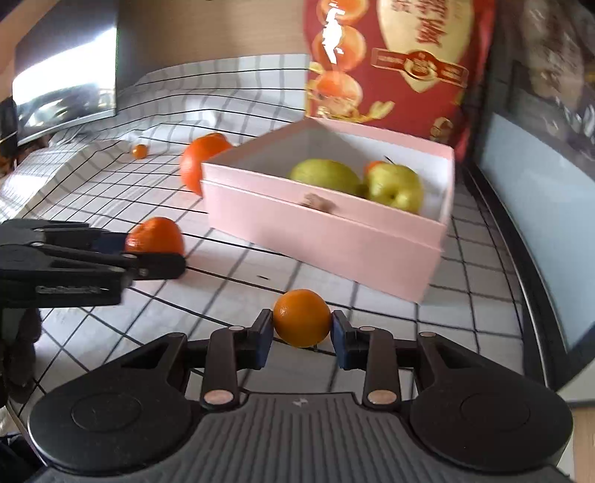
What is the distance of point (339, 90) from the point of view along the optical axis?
1.084ft

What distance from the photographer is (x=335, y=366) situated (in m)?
0.154

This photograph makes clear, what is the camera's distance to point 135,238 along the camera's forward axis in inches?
6.83

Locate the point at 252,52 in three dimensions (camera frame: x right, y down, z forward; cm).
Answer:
(-9.1, -37.1, 41.7)

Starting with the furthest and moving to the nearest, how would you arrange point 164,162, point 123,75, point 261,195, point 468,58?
point 123,75 > point 164,162 > point 468,58 > point 261,195

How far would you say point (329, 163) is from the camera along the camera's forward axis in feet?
0.781

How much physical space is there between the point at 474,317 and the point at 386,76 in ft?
0.958

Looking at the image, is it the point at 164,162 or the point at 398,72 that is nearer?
the point at 398,72

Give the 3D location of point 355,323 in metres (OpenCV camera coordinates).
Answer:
(0.036, 0.049, 0.179)

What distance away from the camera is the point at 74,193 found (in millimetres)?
352

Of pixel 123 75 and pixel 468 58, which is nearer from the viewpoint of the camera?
pixel 468 58

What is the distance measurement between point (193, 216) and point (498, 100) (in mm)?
436

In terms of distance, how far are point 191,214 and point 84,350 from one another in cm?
18.0

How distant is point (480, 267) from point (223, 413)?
9.91 inches

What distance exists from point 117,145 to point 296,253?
1.629 feet

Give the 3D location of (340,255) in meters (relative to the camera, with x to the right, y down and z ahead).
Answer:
(0.029, 0.004, 0.200)

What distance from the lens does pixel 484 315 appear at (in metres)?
0.178

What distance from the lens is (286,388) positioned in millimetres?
143

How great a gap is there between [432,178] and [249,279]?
0.824 feet

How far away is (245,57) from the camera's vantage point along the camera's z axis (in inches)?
16.70

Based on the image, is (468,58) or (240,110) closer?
(468,58)

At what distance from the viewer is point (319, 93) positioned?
36.4 centimetres

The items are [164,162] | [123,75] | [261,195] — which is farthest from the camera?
[123,75]
